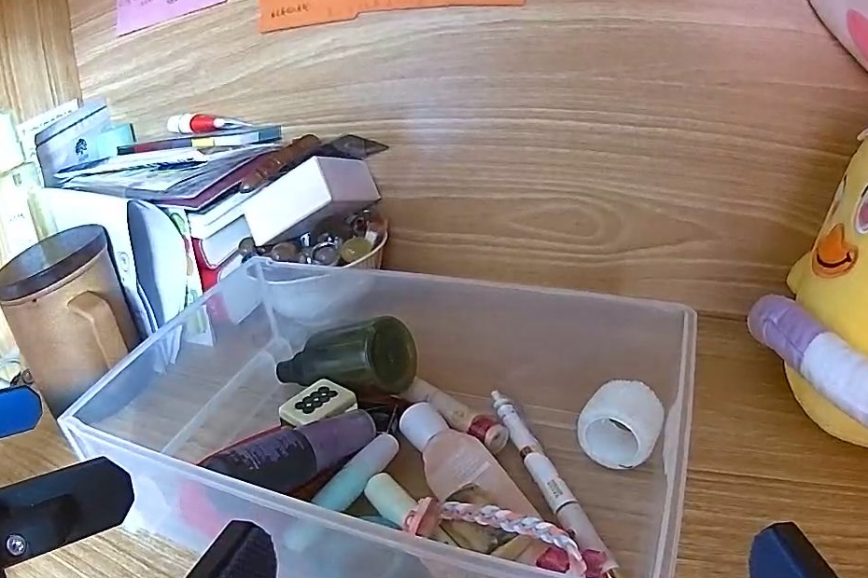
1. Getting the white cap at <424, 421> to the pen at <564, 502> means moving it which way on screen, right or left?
right
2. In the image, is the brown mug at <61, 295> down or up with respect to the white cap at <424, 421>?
up
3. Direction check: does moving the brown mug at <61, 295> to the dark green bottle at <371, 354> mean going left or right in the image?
right
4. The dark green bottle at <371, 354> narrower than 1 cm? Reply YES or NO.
NO
